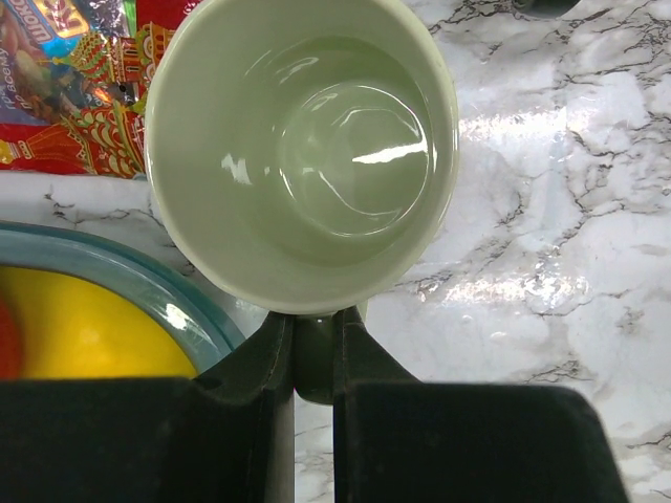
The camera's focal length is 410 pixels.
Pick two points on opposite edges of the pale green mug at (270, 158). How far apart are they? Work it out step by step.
True span ~ 7.7 cm
Edges: (146, 158), (456, 158)
Span in the image = 456 - 146 = 310 px
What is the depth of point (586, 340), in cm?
23.3
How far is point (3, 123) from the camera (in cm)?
18.6
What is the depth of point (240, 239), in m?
0.13
